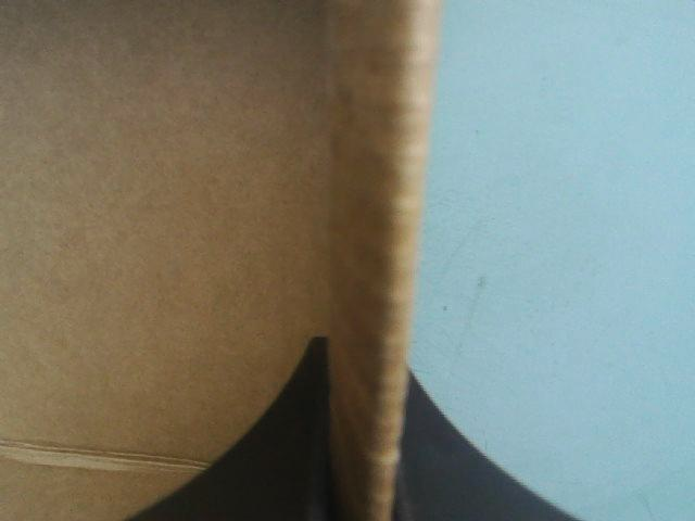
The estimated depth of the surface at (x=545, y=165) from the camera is 47.9 cm.
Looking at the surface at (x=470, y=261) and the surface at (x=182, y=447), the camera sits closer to the surface at (x=182, y=447).
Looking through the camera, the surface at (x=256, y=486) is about 6.6 cm away.
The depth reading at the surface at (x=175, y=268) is 16.3 cm.
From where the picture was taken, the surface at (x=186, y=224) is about 16.0 cm away.
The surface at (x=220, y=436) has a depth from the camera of 17.5 cm.
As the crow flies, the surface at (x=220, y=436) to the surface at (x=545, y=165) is 39.5 cm.
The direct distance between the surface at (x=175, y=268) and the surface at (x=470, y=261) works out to 32.7 cm.
